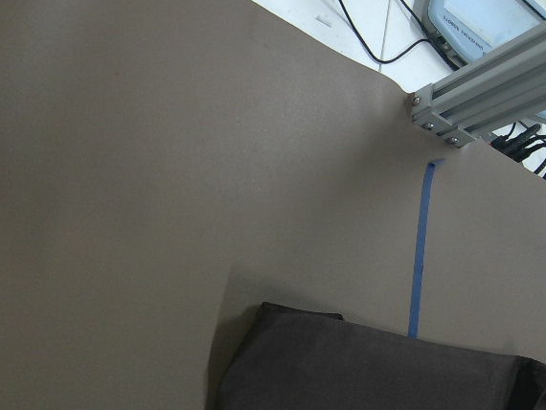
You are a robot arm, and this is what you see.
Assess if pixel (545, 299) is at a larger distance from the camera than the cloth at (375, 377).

Yes.

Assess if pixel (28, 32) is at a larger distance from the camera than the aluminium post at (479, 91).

No.

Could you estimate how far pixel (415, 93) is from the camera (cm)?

41.9 cm.

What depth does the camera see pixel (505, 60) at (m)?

0.344 m.

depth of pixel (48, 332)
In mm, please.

236 mm.

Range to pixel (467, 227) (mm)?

427 mm.

